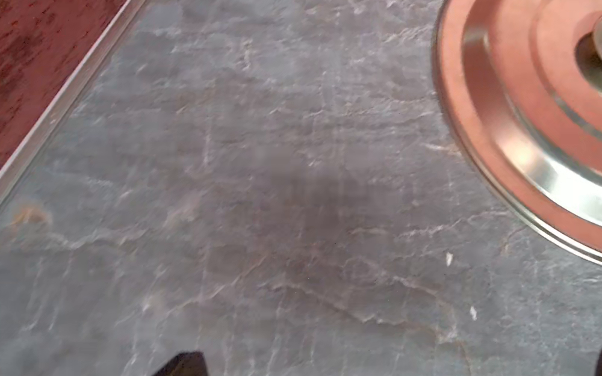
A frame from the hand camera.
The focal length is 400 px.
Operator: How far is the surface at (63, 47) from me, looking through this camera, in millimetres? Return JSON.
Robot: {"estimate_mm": 325}
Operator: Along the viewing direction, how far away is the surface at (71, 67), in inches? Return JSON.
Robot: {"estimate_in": 13.2}
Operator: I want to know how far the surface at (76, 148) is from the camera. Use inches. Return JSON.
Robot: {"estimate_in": 10.6}
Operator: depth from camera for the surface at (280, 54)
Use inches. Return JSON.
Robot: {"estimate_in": 11.0}
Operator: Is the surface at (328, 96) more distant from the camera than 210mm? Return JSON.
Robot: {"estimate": true}
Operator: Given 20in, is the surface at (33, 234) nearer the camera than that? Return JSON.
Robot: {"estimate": true}
